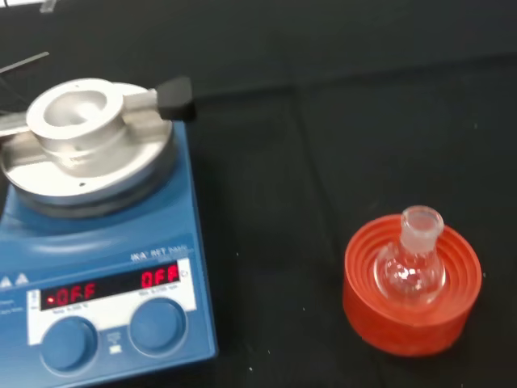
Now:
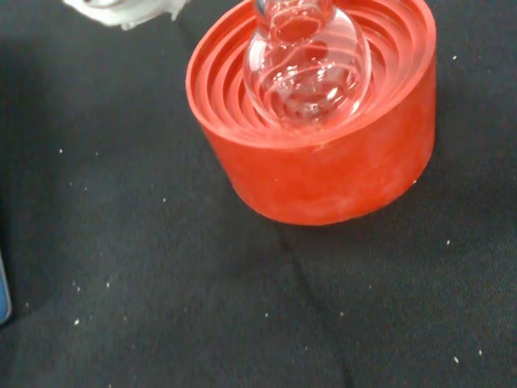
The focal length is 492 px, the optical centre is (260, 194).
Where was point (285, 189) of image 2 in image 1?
[386, 335]
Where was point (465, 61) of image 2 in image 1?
[490, 279]
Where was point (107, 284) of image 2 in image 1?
[268, 352]
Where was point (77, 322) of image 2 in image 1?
[250, 368]
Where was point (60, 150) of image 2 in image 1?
[237, 253]
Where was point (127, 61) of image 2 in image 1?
[281, 200]
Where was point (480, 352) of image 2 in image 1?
out of view
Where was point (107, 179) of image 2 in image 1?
[267, 283]
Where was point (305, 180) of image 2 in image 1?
[399, 336]
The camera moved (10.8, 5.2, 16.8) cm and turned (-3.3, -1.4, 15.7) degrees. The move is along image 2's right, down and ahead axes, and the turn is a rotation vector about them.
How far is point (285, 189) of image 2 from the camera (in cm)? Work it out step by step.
Same point in image 1: (386, 335)
Lens distortion: small
Without the rotation = (386, 335) rotated by (3.3, 1.4, -15.7) degrees = (427, 266)
Disparity in x = 427 - 285 = 142 px
Pixels from centre = 427 - 260 = 167 px
Depth = (focal length · move right - pixels from centre · move ahead) / disparity = (492 · 10.8 - 167 · 16.8) / 142 = (5313.6 - 2805.6) / 142 = 2508 / 142 = 17.7 cm
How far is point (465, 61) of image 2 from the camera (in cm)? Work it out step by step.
Same point in image 1: (490, 279)
Lens distortion: small
Without the rotation = (490, 279) rotated by (3.3, 1.4, -15.7) degrees = (514, 184)
Disparity in y = 184 - 61 = 123 px
Pixels from centre = 184 - 194 = -10 px
Depth = (focal length · move down - pixels from centre · move ahead) / disparity = (492 · 5.2 - (-10) · 16.8) / 123 = (2558.4 - (-168)) / 123 = 2726.4 / 123 = 22.2 cm
